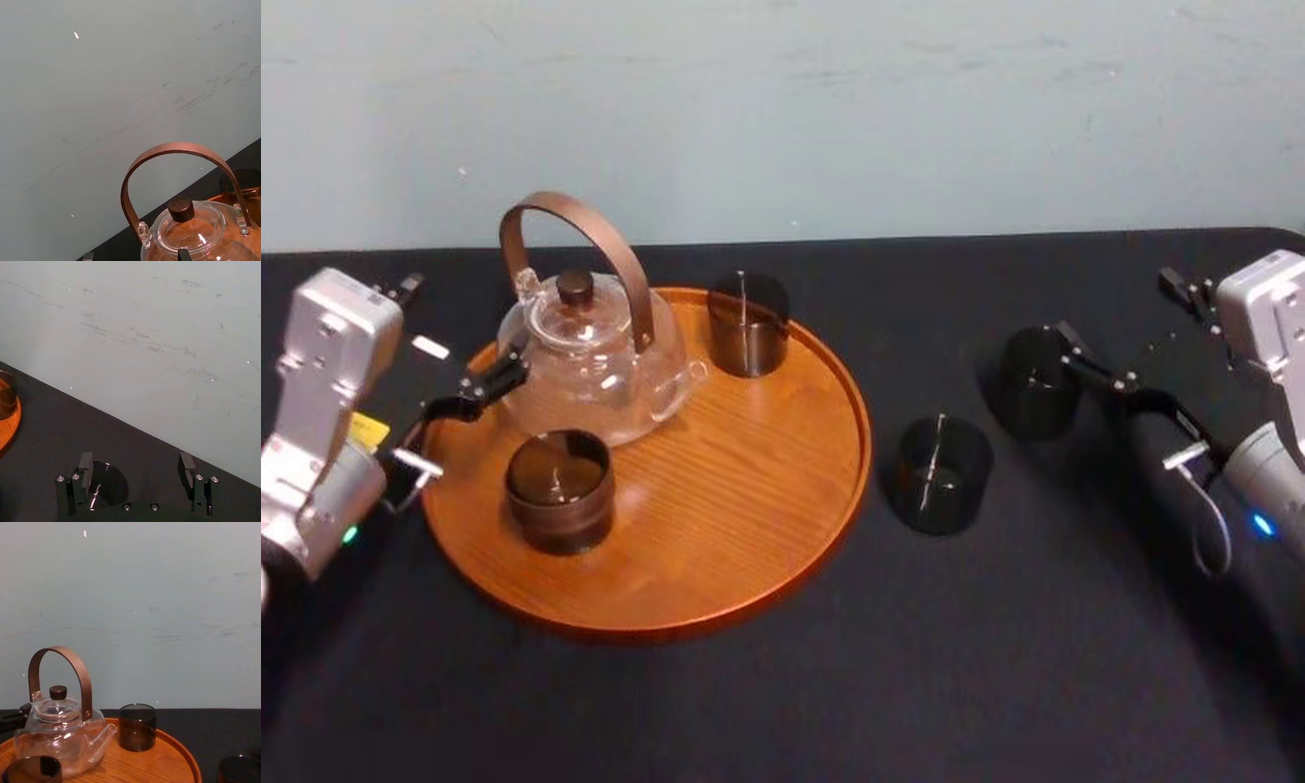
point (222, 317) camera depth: 35.2 cm
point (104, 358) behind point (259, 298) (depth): 11.0 cm
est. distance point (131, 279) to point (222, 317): 16.8 cm
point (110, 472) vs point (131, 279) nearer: point (110, 472)
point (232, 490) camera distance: 37.9 cm
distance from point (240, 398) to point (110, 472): 27.0 cm
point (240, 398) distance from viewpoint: 38.4 cm
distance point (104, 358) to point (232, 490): 34.5 cm
